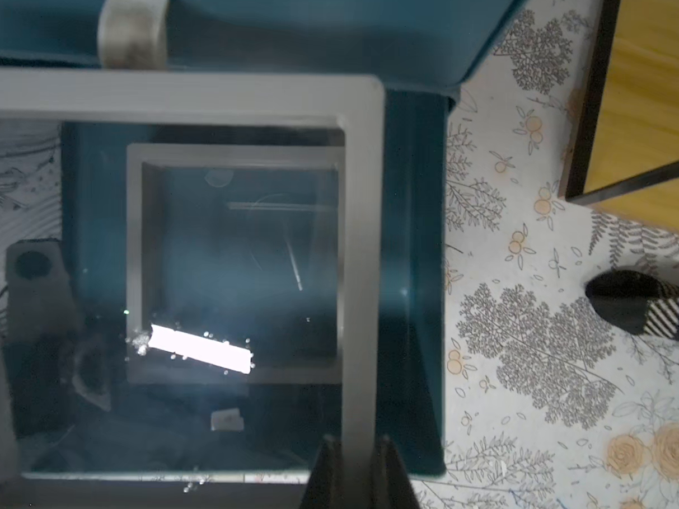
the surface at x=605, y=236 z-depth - 28 centimeters
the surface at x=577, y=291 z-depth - 28 centimeters
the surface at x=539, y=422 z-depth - 27 centimeters
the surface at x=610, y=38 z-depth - 27 centimeters
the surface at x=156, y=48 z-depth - 9 centimeters
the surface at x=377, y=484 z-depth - 8 centimeters
